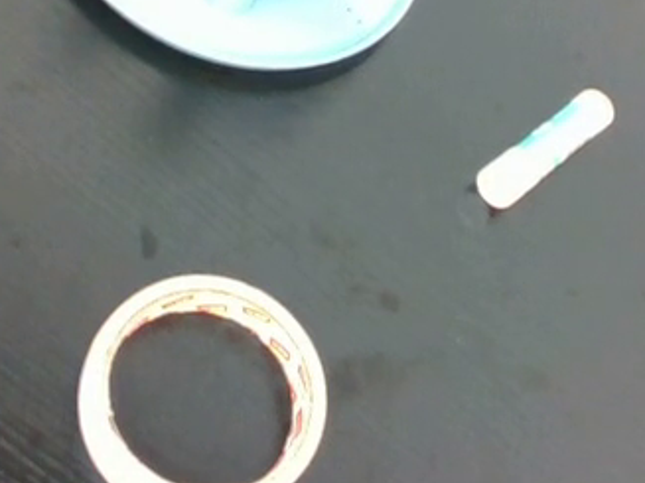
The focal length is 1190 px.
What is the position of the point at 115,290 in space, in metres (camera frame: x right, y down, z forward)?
(-0.083, 0.020, 0.477)

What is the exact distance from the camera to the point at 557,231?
0.568m

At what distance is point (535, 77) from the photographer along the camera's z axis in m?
0.601

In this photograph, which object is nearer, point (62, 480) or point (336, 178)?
point (62, 480)

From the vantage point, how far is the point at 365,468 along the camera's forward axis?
0.487 metres

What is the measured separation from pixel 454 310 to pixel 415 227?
42mm

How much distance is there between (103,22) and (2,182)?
3.58 inches

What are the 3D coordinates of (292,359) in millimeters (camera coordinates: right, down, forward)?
(-12, 48, 479)

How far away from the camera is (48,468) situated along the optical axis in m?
0.441

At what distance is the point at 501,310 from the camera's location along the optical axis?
0.539m

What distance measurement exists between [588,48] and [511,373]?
0.636 feet

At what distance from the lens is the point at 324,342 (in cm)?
50.1

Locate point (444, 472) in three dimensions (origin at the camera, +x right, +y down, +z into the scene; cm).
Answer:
(5.1, 9.6, 49.9)

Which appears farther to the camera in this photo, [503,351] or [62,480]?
[503,351]

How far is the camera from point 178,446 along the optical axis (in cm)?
46.1

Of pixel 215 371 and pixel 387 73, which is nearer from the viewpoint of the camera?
pixel 215 371

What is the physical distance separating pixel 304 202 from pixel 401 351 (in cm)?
7.8

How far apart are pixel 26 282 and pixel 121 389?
56 mm

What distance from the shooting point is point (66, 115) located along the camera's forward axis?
0.500 meters

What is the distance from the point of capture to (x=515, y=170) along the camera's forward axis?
21.81 inches

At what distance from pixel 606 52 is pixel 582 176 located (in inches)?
3.20
